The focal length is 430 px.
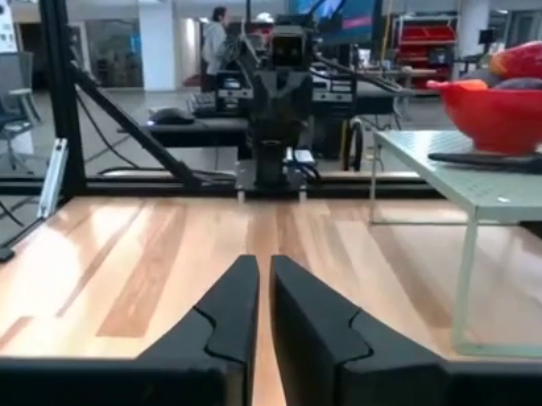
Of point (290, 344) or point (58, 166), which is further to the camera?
point (58, 166)

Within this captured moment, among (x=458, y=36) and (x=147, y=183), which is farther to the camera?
(x=458, y=36)

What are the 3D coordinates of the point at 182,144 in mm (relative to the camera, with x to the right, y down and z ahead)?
(-224, -148, 1063)

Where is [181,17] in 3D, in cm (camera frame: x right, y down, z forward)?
(-88.3, -181.8, 410.7)

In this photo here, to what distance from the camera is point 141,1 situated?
156.82 inches

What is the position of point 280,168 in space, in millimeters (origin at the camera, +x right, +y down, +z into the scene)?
(14, -61, 750)

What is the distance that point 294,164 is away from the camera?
796 mm

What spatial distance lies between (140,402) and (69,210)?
717 millimetres

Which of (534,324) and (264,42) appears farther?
(264,42)

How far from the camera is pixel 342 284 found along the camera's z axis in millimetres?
483

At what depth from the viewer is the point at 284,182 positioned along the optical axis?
75.4 centimetres

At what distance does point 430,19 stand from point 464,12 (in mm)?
297

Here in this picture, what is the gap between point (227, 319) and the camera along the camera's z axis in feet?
0.230

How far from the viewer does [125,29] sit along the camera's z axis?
406.4 centimetres

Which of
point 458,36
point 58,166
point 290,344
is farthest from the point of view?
point 458,36

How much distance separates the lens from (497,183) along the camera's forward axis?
382mm

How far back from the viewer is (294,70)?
54.5cm

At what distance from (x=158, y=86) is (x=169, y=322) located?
4237 mm

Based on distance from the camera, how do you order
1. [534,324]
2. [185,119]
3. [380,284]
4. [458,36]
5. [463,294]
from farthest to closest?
[458,36] > [185,119] > [380,284] > [534,324] > [463,294]

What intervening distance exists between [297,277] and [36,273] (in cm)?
48.1

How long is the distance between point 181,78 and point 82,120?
3.784 meters

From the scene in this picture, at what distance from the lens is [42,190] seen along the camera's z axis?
2.187 feet

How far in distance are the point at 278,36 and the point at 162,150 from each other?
290 mm
